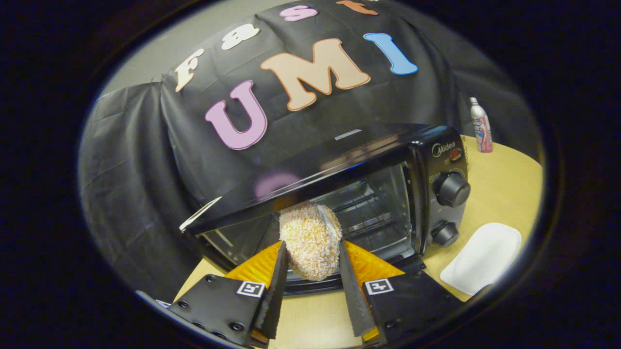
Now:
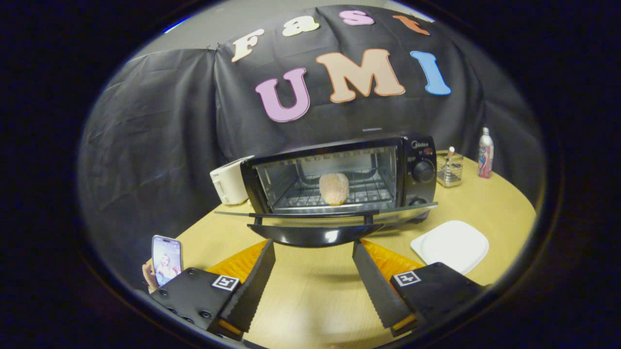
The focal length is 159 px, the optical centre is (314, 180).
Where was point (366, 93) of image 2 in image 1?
[327, 91]
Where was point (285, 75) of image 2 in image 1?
[232, 94]
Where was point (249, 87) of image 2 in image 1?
[198, 117]
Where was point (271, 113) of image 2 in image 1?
[228, 142]
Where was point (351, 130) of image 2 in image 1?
[323, 139]
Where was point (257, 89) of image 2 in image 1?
[207, 117]
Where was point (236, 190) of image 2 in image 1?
hidden
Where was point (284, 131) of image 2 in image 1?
[248, 158]
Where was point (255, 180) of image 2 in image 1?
[208, 249]
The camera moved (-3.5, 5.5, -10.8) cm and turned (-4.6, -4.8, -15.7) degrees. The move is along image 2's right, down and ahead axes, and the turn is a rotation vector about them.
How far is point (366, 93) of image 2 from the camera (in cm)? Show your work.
Match in image 1: (327, 91)
Lens distortion: too large to triangulate
Depth by eye: about 56.4 cm
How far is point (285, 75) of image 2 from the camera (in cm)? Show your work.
Match in image 1: (232, 94)
Lens distortion: too large to triangulate
Depth by eye: about 61.1 cm
